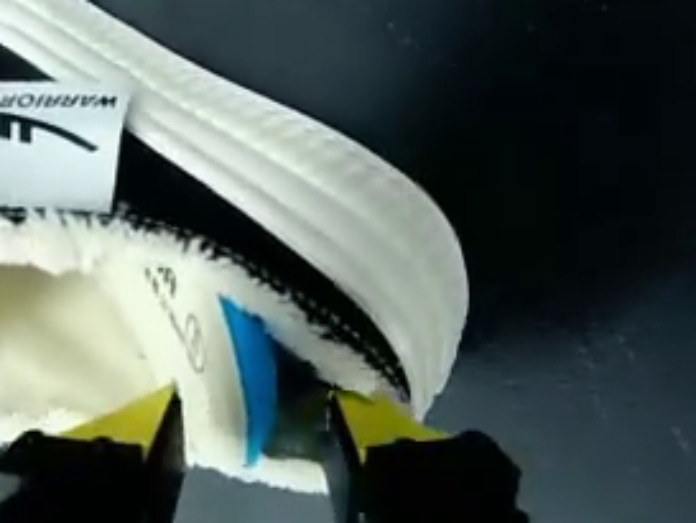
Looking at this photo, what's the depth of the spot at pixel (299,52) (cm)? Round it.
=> 11
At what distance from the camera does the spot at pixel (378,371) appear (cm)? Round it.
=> 10
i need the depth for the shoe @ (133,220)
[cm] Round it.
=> 9
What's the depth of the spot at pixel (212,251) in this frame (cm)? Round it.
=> 9
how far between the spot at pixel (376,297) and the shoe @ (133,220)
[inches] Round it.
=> 2
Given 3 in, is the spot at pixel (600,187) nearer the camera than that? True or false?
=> false
